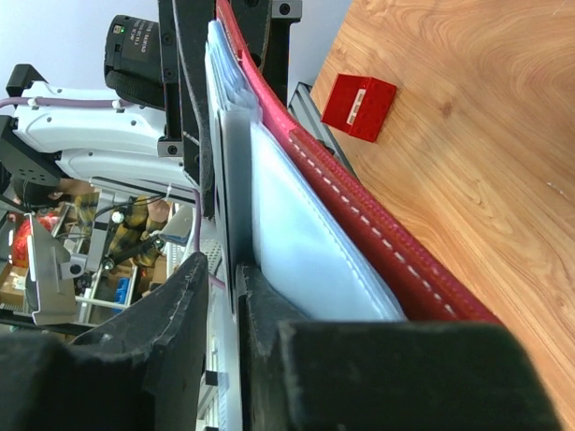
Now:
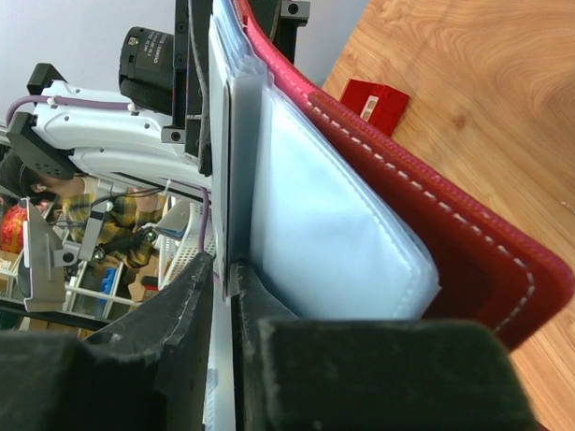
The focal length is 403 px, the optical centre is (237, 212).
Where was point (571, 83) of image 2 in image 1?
[551, 62]
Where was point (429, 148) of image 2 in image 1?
[418, 137]
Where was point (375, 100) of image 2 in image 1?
[363, 93]
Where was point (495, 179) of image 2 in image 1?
[482, 164]
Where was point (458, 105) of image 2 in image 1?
[444, 92]
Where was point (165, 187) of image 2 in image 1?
[166, 193]
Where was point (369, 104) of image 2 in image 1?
[359, 97]
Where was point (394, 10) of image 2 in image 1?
[378, 2]
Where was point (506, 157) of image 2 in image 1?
[492, 141]
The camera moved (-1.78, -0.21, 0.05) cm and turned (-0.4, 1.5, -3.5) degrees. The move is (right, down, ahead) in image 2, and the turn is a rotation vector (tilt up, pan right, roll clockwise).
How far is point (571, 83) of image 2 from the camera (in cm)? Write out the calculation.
Same point in image 1: (551, 62)
Lens distortion: small
Without the rotation = (551, 62) rotated by (0.4, -1.5, 3.5) degrees = (544, 81)
Shift in x = 544 - 571 = -27 px
Pixels from centre = 544 - 237 = 307 px
Depth = (focal length · move right - pixels from centre · move ahead) / shift = (403 · (-1.78) - 307 · 0.05) / (-27) = (-717.34 - 15.35) / (-27) = -732.69 / (-27) = 27.1 cm
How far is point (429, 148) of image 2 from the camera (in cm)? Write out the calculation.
Same point in image 1: (418, 137)
Lens distortion: small
Without the rotation = (418, 137) rotated by (0.4, -1.5, 3.5) degrees = (410, 146)
Shift in x = 410 - 429 = -19 px
Pixels from centre = 410 - 237 = 173 px
Depth = (focal length · move right - pixels from centre · move ahead) / shift = (403 · (-1.78) - 173 · 0.05) / (-19) = (-717.34 - 8.65) / (-19) = -725.99 / (-19) = 38.2 cm
